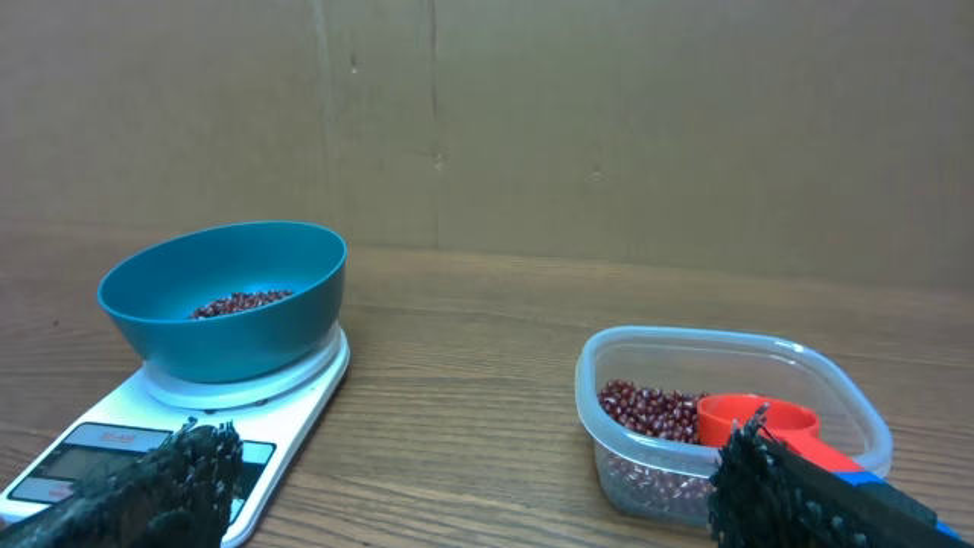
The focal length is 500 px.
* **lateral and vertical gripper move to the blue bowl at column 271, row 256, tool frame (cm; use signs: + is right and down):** -19, 10
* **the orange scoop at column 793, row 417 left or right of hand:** right
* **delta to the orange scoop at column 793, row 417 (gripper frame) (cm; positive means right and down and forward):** 18, 13, 16
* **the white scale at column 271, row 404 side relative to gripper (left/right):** left
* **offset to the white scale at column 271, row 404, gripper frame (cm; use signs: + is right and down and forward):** -15, 15, 20
